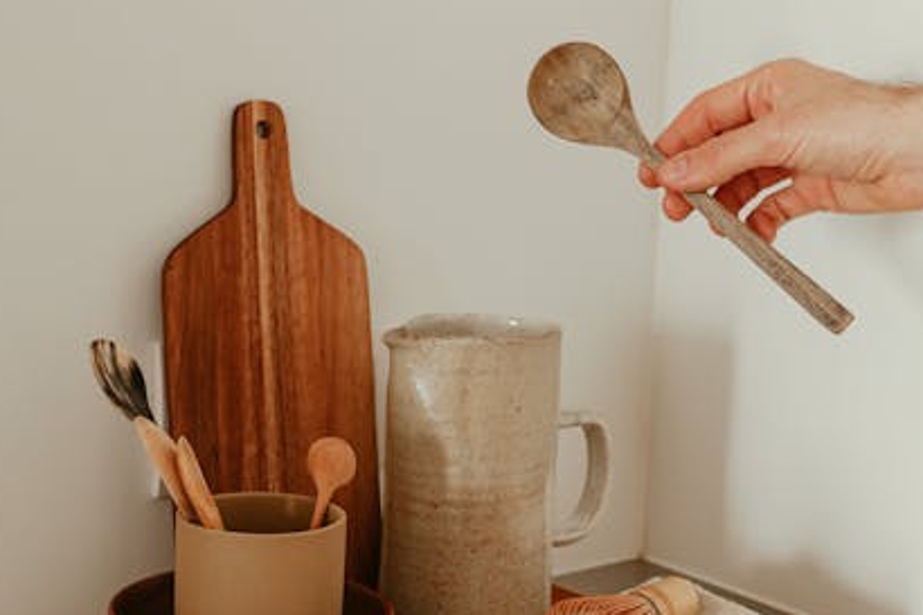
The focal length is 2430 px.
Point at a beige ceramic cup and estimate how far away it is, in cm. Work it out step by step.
Location: (260, 575)
Edge pixels: (174, 600), (343, 550)
Apparent span = √((343 - 174)² + (600 - 550)²) = 176 px
Real span ≈ 10.9 cm
Depth = focal length × real span / apparent span = 2430 × 10.9 / 176 = 150.5 cm
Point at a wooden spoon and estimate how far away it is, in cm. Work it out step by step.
Location: (613, 122)
Edge pixels: (539, 59), (847, 327)
Apparent span = √((847 - 539)² + (327 - 59)²) = 408 px
Real span ≈ 28.8 cm
Depth = focal length × real span / apparent span = 2430 × 28.8 / 408 = 171.5 cm
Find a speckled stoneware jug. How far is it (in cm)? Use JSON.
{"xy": [478, 471], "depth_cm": 168.0}
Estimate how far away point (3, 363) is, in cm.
163.5
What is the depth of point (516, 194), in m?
1.916
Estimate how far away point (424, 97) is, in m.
1.841
